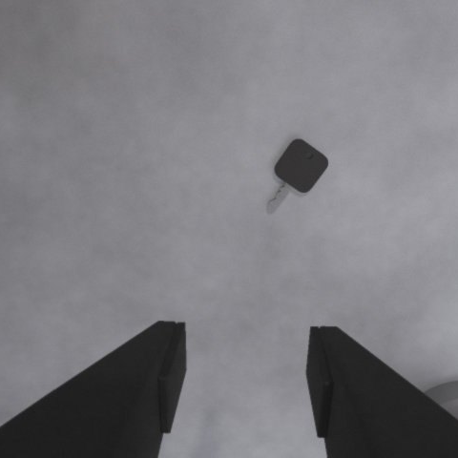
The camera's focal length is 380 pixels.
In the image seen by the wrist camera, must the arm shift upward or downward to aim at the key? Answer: Up
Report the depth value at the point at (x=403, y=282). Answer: About 26.9 cm
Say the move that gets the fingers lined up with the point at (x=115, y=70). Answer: Left 8.0 cm and up 8.3 cm
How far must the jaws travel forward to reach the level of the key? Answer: About 14.7 cm
